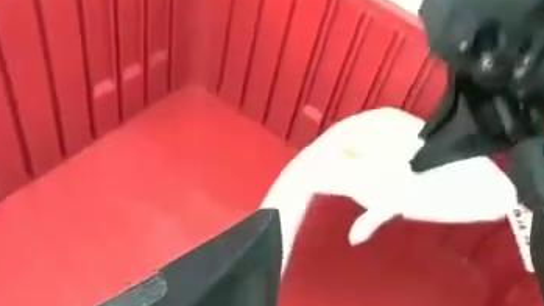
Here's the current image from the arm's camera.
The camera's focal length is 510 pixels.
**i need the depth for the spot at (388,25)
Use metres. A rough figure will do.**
0.40 m.

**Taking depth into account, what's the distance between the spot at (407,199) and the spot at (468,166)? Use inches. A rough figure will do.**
2 in.

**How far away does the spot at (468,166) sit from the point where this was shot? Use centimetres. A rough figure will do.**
31 cm.

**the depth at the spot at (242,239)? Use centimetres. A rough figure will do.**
9 cm.

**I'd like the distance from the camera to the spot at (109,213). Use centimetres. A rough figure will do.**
45 cm.

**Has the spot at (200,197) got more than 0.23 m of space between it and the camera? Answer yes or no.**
Yes.

